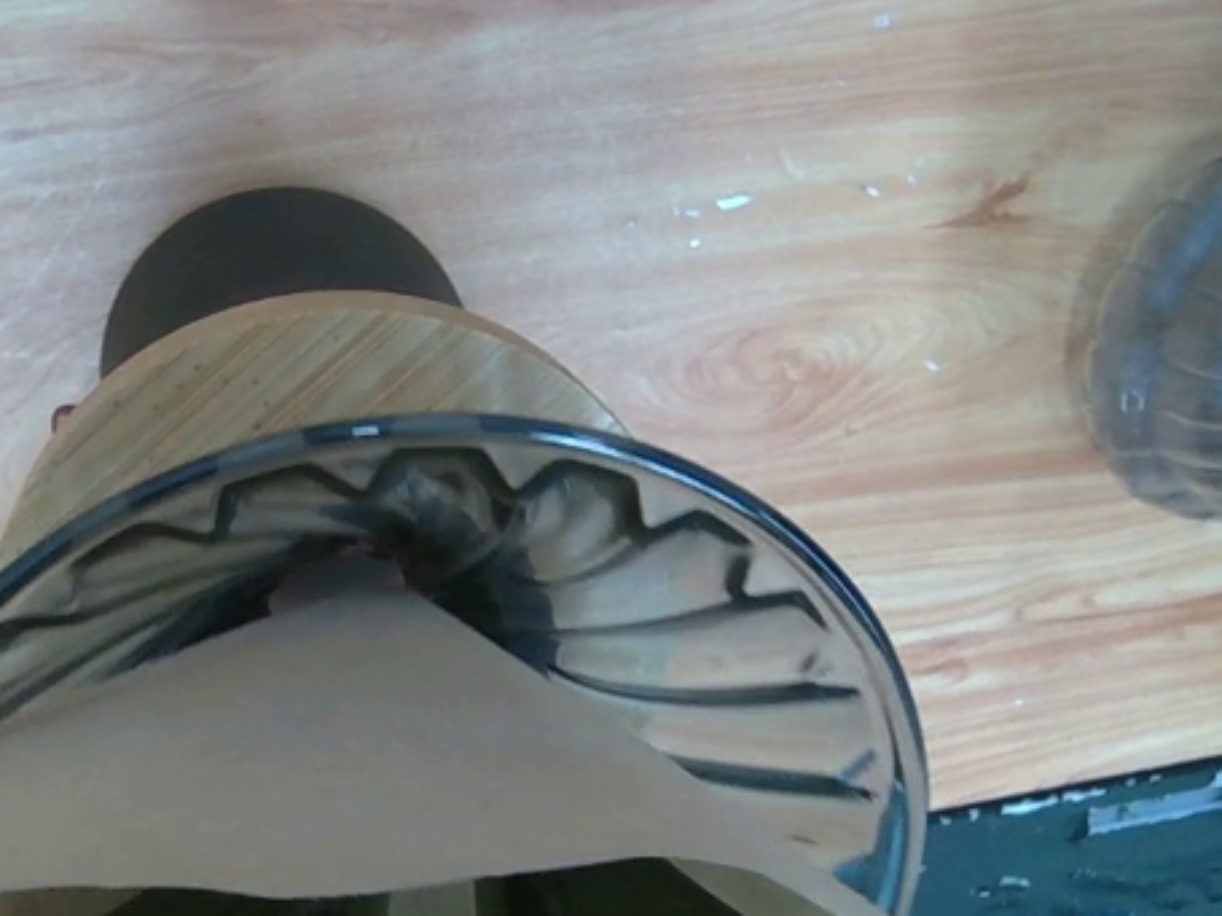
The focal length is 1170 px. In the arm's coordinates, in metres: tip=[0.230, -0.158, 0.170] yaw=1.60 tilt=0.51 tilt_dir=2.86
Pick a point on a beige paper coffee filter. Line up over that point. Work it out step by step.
Beige paper coffee filter: at (474, 788)
Spot straight below the gripper: (327, 389)
Gap right in the image ~ -0.004 m
Gap up in the image ~ 0.021 m, ignoring height (the point only appears below the landing spot because of the viewpoint)
Image right, in the arm's axes = (cos(yaw), sin(yaw)) = (cos(1.60), sin(1.60)) = (-0.029, 1.000)
Image up, in the arm's axes = (-sin(yaw), cos(yaw)) = (-1.000, -0.029)
Move = gap right * image right + gap up * image up = -0.004 * (-0.029, 1.000) + 0.021 * (-1.000, -0.029) = (-0.021, -0.005) m
New position = tip + move = (0.230, -0.158) + (-0.021, -0.005) = (0.209, -0.163) m
Length of the move = sqrt((-0.021)**2 + (-0.005)**2) = 0.022 m
Lined up already (within 0.02 m)? 0.022 >= 0.02, so no
